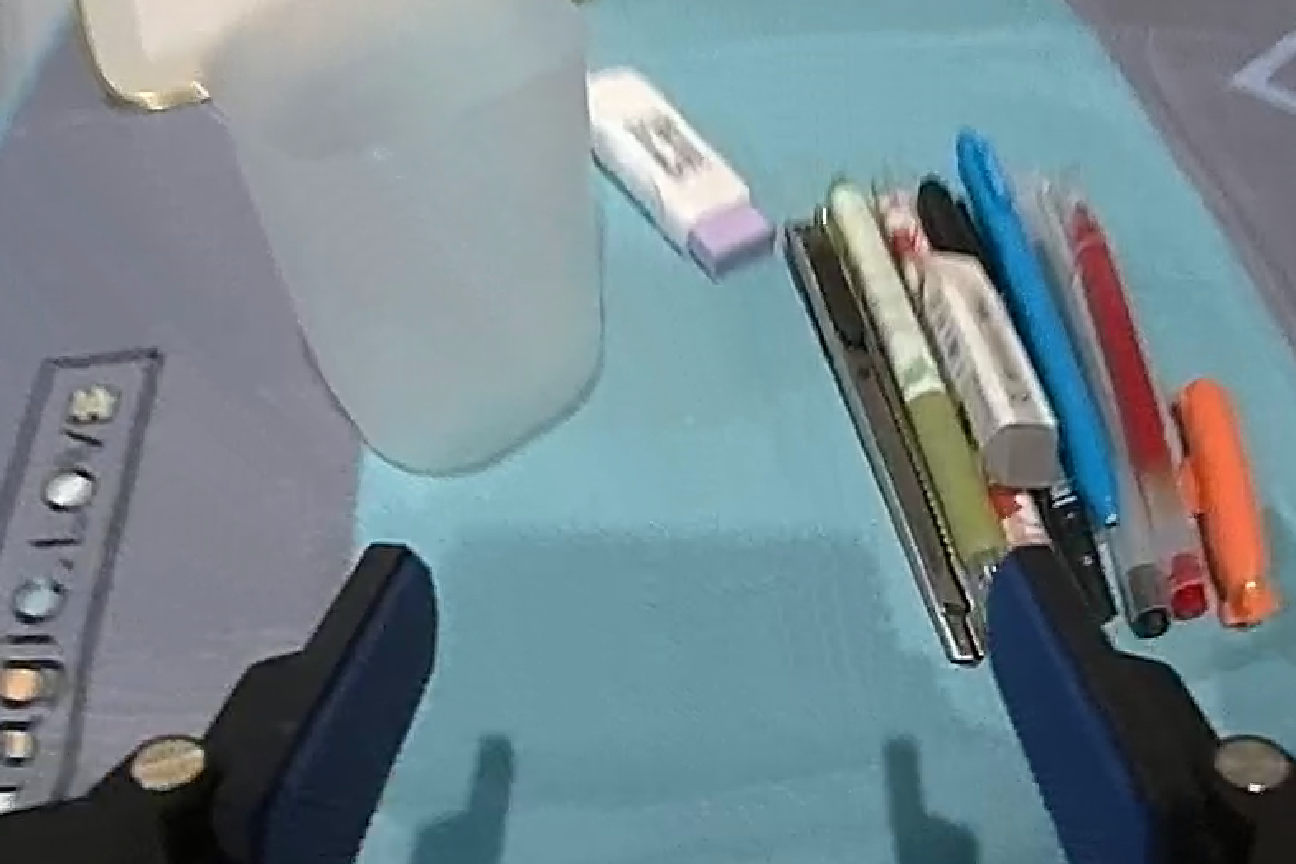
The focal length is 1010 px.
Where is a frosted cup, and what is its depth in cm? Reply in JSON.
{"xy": [406, 101], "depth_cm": 21.0}
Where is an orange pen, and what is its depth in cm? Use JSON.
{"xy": [1230, 518], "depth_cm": 21.1}
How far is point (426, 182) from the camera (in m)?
0.17
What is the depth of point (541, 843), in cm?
16.8
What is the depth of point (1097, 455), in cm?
22.1
